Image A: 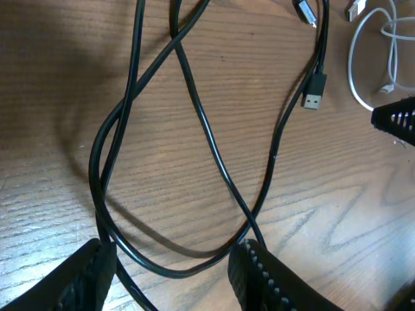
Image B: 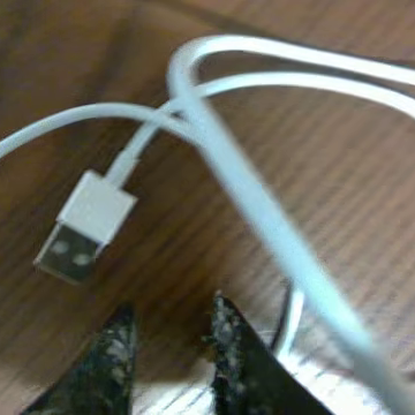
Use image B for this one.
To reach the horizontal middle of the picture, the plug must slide right.
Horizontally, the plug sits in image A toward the right.
